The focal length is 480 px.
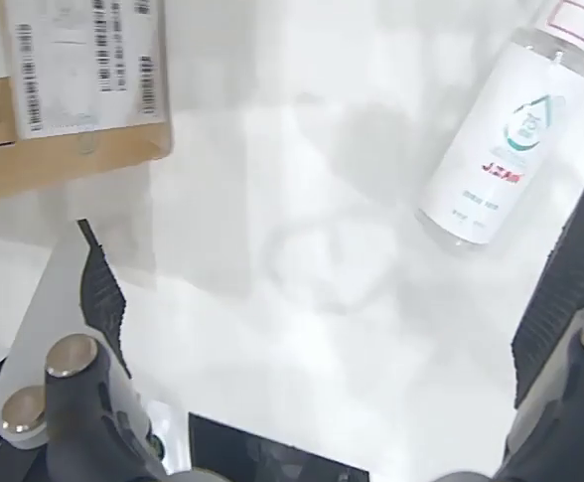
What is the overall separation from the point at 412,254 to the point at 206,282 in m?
0.149

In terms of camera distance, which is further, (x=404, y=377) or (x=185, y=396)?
(x=185, y=396)

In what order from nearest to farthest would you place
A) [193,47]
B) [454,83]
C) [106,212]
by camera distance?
1. [454,83]
2. [193,47]
3. [106,212]

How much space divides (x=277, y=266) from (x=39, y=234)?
0.215 m

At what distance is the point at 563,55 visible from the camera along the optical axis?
0.172 m

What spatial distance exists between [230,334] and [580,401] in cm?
30.0

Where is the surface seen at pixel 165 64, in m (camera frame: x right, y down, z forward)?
(-0.081, -0.105, 0.296)

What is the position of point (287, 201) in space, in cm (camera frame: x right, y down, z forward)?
(-0.5, -2.0, 29.0)

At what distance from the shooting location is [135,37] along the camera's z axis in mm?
271

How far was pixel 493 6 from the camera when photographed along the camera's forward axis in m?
0.200

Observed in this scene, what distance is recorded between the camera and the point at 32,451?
8.6 cm

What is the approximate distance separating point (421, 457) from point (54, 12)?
32.3 cm

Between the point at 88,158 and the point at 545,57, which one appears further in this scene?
the point at 88,158

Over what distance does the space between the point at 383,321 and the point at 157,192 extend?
0.172 meters

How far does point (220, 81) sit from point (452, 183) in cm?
15.2

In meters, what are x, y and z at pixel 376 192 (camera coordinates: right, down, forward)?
(0.044, -0.022, 0.260)

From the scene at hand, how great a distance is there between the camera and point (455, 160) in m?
0.211

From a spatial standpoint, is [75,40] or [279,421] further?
[279,421]

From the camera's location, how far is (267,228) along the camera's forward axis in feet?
0.997

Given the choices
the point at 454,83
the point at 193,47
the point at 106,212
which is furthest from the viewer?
the point at 106,212

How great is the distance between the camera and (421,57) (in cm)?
22.3

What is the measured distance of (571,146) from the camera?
0.677 ft

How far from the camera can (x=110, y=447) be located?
0.076m
